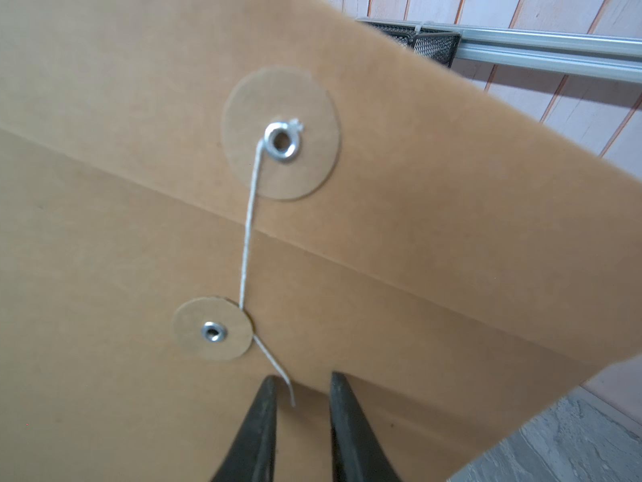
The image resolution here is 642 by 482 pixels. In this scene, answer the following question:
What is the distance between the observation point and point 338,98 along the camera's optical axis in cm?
6.0

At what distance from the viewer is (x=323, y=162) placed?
2.59 inches

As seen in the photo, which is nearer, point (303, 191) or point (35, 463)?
point (303, 191)

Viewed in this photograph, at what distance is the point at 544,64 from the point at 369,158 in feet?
1.26

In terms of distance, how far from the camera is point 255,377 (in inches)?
3.74

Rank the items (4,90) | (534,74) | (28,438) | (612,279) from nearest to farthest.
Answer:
(4,90) → (612,279) → (28,438) → (534,74)

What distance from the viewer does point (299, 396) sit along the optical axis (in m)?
0.10

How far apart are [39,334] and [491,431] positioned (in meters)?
0.17

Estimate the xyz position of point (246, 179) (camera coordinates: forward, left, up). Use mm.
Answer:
(67, 19, 15)

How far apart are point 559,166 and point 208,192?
0.09m

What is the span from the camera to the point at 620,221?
0.07 metres

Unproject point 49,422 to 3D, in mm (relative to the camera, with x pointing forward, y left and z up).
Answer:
(108, 116, -72)

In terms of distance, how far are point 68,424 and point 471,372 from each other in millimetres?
161

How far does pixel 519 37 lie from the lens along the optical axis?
0.32 meters

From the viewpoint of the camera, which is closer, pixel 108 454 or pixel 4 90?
pixel 4 90

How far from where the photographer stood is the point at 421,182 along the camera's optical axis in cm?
6.7

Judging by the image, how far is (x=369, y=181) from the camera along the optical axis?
0.07 meters

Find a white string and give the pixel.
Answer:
(248, 234)
